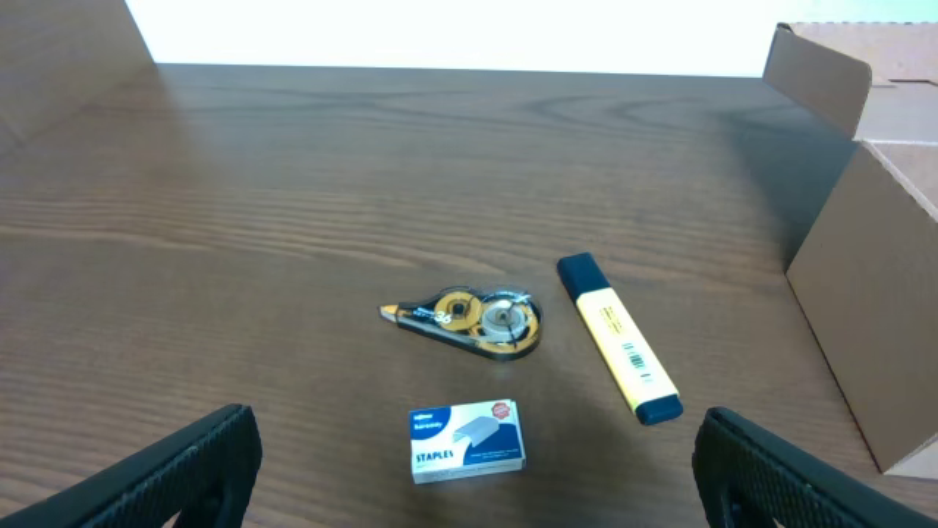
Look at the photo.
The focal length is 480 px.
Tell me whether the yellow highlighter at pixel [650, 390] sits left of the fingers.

nope

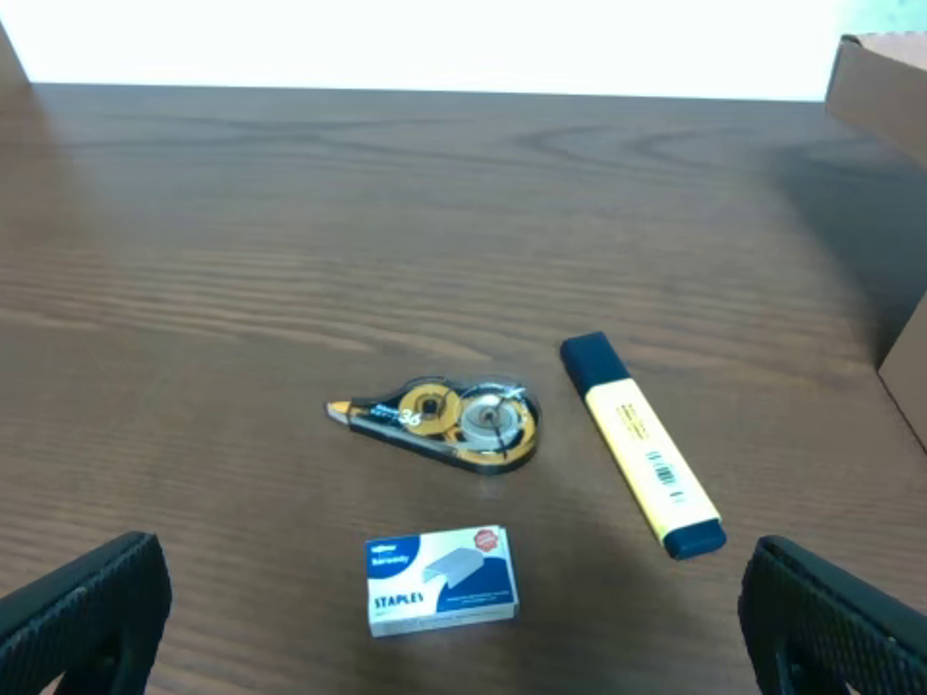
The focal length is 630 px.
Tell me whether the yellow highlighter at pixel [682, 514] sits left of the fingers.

nope

